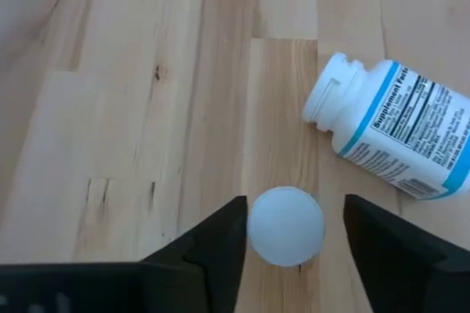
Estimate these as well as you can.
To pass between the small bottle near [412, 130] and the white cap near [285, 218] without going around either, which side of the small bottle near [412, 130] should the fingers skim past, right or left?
left
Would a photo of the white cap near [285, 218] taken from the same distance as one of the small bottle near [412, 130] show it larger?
no
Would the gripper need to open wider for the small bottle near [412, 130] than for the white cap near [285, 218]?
yes
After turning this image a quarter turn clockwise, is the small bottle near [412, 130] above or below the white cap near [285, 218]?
below
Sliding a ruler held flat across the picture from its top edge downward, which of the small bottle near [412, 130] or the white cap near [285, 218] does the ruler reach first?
the small bottle
